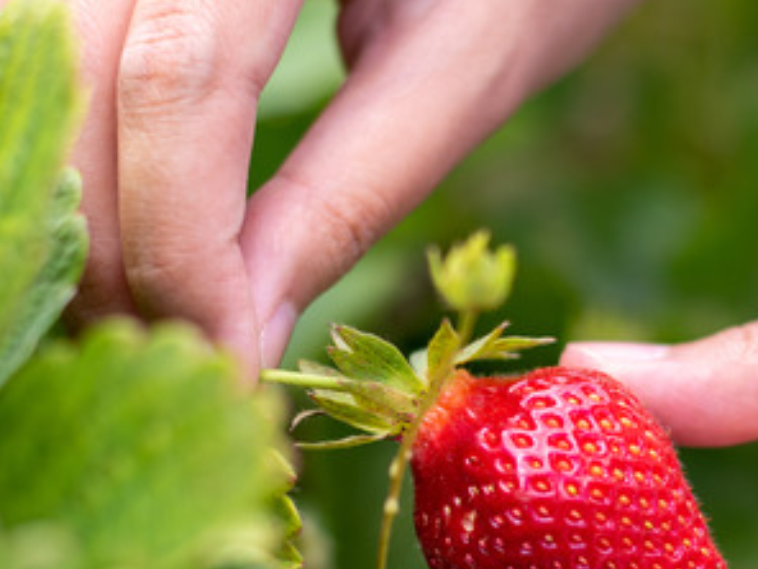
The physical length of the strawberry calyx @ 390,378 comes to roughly 2.7 centimetres.
